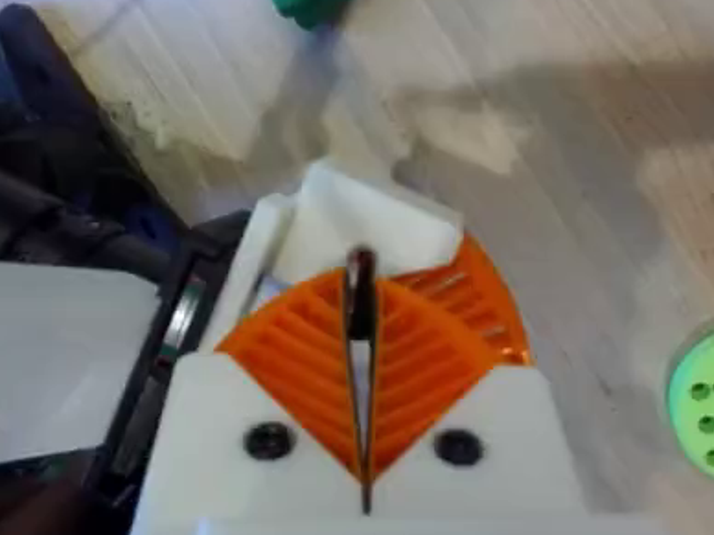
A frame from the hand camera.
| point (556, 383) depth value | 38.8 centimetres |
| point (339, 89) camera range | 37.6 centimetres |
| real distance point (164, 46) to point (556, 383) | 30.1 centimetres |
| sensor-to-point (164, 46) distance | 39.5 centimetres |
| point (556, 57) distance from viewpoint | 34.5 centimetres |
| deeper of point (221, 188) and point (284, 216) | Point (221, 188) |
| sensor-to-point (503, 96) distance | 35.6 centimetres |
